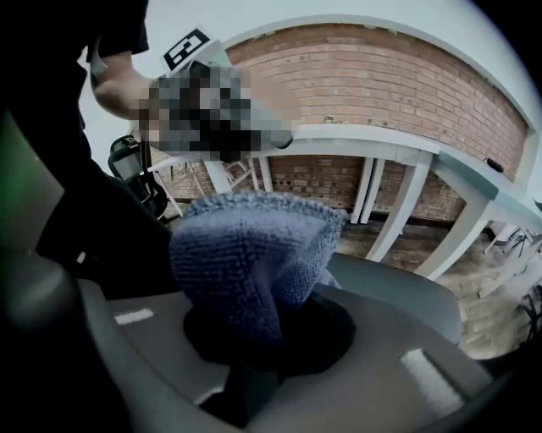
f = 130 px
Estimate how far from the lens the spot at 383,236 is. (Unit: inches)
16.9
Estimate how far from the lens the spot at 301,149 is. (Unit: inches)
13.5
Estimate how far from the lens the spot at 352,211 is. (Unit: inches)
39.7
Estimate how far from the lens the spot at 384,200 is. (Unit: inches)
33.0
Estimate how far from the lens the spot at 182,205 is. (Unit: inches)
74.5
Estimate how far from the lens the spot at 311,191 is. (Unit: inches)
41.5
